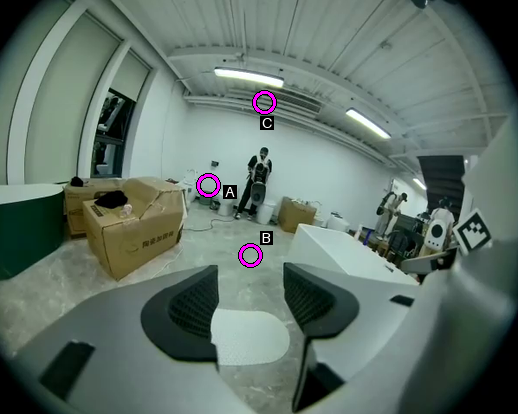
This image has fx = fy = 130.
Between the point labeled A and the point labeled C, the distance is 2.42 m.
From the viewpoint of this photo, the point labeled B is 1.54 m away.
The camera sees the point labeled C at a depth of 2.40 m.
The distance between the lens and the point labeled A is 3.22 m.
